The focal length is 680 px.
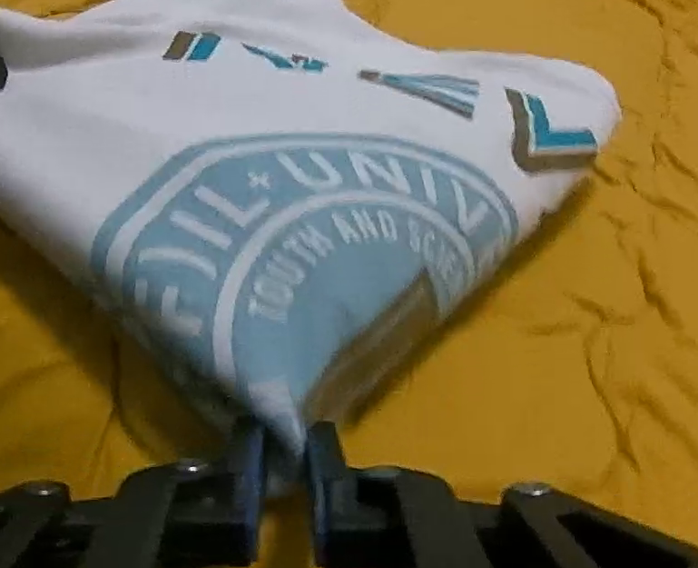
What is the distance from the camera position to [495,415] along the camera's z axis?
21.3cm

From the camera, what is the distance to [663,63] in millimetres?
687

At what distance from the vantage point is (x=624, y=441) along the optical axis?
0.220 metres

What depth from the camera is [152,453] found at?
0.526 ft

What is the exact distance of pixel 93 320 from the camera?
192 millimetres

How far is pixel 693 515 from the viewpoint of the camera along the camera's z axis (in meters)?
0.200

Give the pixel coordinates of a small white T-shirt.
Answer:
[259,141]

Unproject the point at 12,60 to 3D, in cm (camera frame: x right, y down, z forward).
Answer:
(-12.4, -8.4, 22.0)

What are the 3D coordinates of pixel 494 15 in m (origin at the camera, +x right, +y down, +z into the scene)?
(0.133, -0.237, 0.562)

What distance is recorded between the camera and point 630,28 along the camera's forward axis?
766 mm

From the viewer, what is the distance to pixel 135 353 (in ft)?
0.604
